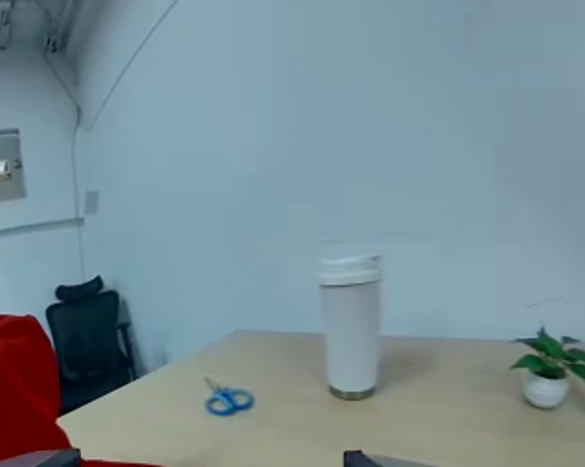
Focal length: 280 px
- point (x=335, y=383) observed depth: 37 centimetres.
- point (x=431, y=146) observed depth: 64 centimetres.
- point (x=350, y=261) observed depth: 36 centimetres.
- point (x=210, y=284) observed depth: 107 centimetres.
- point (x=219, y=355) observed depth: 56 centimetres.
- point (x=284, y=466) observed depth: 23 centimetres.
